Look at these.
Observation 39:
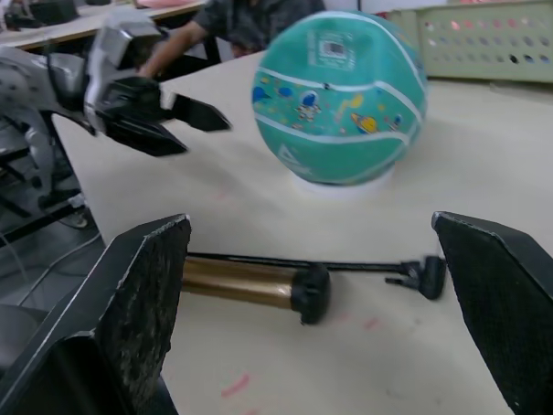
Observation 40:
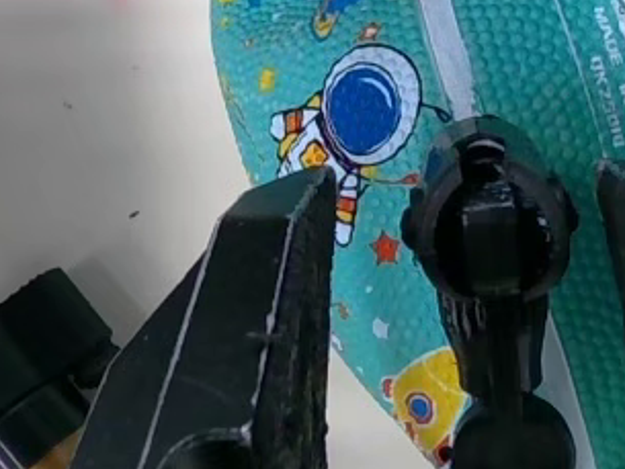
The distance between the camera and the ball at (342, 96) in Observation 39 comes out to 31.4 centimetres.
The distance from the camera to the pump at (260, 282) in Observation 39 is 26.9 centimetres.
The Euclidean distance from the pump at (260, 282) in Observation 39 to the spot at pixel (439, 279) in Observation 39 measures 12.8 centimetres.
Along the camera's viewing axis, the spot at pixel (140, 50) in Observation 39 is 32.8 centimetres out.
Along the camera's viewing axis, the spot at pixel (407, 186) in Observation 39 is 36.8 centimetres out.
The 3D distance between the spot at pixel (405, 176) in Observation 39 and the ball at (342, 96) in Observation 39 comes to 12.2 centimetres.
